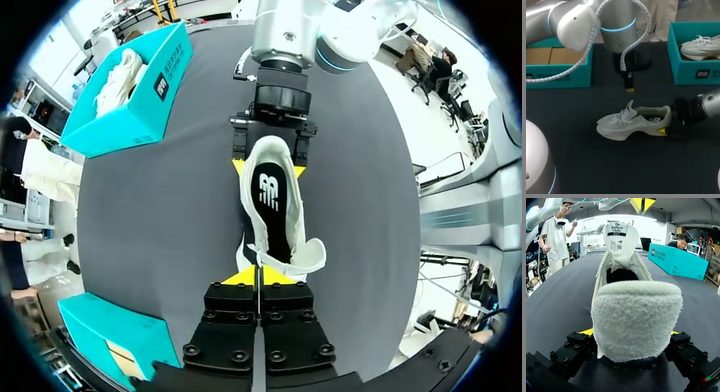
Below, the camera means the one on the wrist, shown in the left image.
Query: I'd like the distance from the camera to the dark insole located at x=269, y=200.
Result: about 27.3 centimetres
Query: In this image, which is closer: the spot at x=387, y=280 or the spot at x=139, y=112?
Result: the spot at x=139, y=112
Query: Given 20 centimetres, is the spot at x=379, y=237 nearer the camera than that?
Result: no
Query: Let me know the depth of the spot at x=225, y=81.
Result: about 35.5 centimetres
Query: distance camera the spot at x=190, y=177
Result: about 31.3 centimetres
